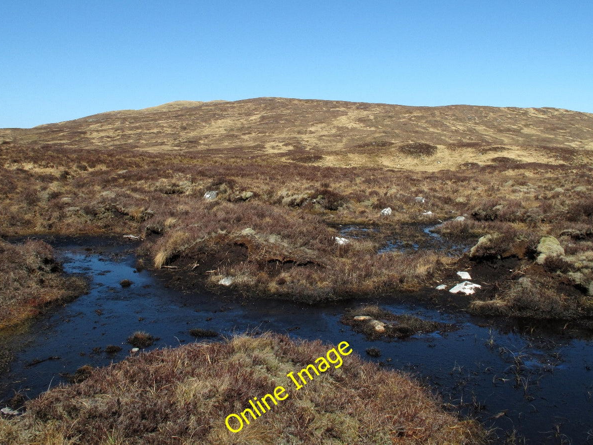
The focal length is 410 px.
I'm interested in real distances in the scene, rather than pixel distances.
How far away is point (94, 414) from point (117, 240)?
15982 millimetres

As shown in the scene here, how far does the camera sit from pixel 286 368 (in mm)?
7225

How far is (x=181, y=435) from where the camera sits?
5299 mm

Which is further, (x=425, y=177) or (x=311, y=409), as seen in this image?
(x=425, y=177)

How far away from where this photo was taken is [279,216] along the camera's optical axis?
19273mm

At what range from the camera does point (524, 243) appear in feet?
46.8

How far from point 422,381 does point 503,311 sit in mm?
4819

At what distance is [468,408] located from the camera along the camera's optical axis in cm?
696

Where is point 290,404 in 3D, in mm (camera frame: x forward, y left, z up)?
(6156, 95, -2755)

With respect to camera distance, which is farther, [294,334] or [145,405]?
[294,334]

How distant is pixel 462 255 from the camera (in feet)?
50.6

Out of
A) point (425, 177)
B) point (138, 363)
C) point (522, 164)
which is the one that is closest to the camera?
point (138, 363)

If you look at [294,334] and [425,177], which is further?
[425,177]

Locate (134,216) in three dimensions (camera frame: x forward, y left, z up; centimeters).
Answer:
(2336, 937, 38)

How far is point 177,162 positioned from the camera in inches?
1774

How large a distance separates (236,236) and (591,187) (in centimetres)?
3073

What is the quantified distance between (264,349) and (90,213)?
19.4 meters

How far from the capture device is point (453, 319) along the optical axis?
10.9 metres

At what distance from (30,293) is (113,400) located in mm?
7912

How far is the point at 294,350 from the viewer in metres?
7.80

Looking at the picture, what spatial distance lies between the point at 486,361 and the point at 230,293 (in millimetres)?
7375

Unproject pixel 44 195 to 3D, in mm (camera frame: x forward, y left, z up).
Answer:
(25827, 16172, 1727)

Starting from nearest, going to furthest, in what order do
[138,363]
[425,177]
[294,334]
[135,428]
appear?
[135,428]
[138,363]
[294,334]
[425,177]
